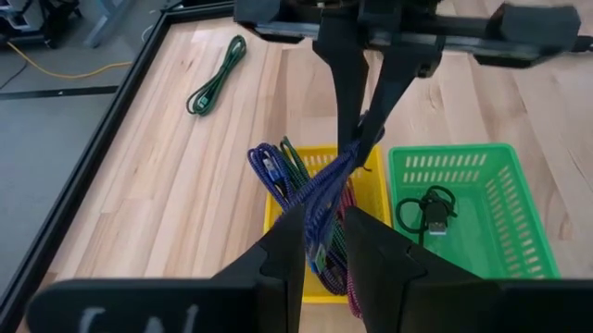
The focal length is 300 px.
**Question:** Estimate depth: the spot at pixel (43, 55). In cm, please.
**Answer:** 235.7 centimetres

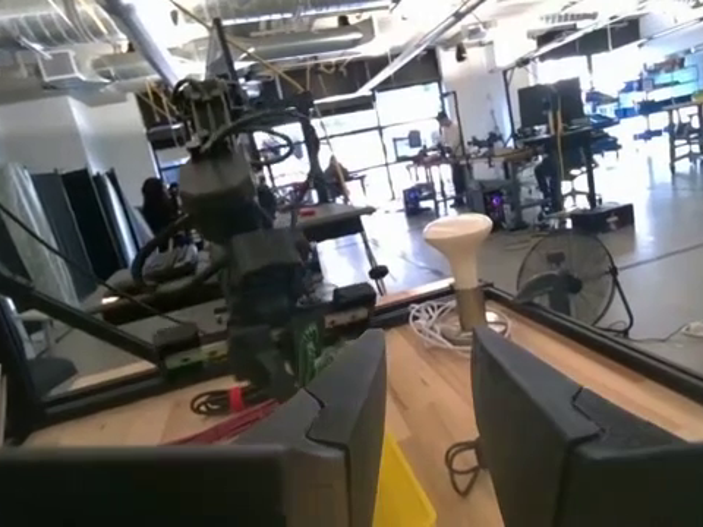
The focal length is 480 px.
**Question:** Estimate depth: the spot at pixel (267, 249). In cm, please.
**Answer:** 38.4 centimetres

